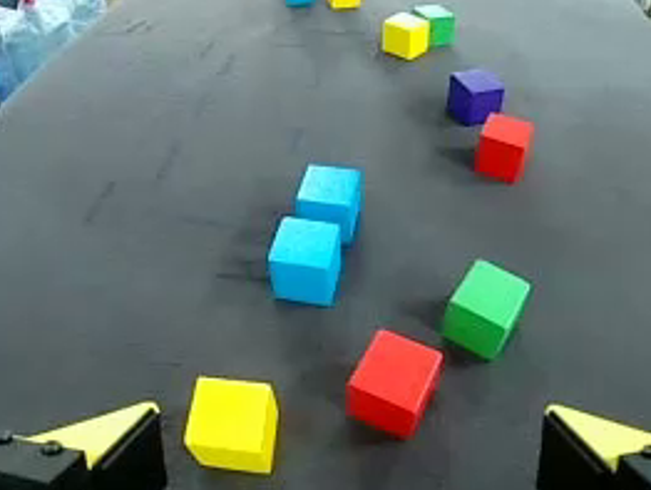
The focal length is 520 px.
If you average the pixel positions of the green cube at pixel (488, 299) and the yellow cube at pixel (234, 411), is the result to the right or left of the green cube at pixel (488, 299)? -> left
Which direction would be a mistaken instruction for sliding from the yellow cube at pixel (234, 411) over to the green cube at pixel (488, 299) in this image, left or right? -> left
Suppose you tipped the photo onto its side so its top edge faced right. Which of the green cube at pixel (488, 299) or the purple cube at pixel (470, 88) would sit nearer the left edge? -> the green cube
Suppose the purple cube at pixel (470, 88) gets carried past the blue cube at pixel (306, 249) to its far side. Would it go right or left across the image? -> left
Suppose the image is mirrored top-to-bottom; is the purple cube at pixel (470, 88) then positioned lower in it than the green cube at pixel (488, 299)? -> yes
